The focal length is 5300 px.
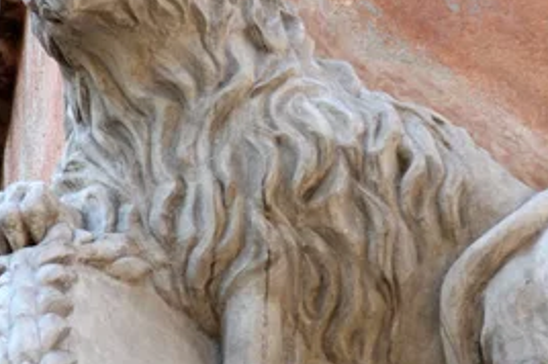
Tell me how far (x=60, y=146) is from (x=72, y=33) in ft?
7.20

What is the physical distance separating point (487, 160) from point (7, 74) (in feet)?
12.2

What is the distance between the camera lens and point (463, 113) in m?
9.09

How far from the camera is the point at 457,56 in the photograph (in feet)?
30.2

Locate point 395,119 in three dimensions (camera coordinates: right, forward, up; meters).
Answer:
(0.20, 8.62, 0.10)

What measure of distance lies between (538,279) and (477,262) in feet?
0.46

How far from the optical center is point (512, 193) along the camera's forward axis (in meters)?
8.68

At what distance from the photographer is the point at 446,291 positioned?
8.52m

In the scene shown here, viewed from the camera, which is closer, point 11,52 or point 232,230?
point 232,230

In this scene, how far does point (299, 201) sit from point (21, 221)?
17.5 inches

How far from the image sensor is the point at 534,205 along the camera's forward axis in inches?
338

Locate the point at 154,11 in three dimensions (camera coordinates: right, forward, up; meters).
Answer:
(-0.19, 8.53, 0.27)

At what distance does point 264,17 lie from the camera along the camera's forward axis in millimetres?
8728

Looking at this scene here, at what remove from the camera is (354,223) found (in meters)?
8.49

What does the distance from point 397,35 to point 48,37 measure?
837 millimetres

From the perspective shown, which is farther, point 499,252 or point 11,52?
point 11,52

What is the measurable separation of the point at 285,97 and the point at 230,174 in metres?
0.19

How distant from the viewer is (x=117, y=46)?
858 centimetres

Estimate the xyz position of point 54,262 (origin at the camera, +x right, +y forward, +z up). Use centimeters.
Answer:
(-35, 834, -13)

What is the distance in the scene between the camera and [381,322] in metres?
8.58

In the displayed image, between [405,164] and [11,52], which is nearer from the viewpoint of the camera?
[405,164]
